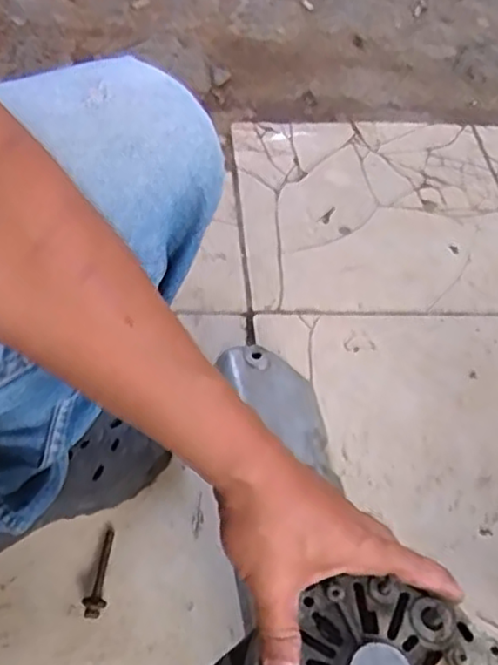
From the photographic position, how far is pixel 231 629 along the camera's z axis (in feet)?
2.024

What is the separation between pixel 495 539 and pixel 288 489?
1.406 ft

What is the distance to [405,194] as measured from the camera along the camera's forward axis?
1026mm

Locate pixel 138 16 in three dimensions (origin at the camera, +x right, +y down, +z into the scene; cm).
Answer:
(-20.3, -58.2, 120.8)

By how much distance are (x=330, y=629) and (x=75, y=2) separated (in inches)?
46.41

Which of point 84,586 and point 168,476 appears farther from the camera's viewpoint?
point 168,476

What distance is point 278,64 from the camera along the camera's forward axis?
1.186 meters

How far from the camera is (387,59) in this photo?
1228 millimetres

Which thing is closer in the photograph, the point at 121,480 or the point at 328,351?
the point at 121,480

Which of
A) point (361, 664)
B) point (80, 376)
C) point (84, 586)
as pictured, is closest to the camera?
point (80, 376)

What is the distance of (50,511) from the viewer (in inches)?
24.59

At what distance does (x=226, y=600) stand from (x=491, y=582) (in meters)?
0.262

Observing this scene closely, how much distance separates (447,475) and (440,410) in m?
0.089

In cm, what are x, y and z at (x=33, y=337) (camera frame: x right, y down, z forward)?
(-10.2, 0.2, 31.0)

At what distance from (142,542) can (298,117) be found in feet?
2.559

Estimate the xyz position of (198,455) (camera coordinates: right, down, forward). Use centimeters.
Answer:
(-2.7, 6.4, 35.3)

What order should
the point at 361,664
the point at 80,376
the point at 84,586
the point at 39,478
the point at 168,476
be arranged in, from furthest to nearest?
the point at 168,476 → the point at 84,586 → the point at 39,478 → the point at 361,664 → the point at 80,376

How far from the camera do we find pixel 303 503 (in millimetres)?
371

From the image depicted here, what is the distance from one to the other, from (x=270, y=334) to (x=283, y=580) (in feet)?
1.627

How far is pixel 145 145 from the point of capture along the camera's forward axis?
0.344m

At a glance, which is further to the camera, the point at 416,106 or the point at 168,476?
the point at 416,106

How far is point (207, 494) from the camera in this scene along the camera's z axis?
0.678 meters

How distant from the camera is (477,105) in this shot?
120.0 cm
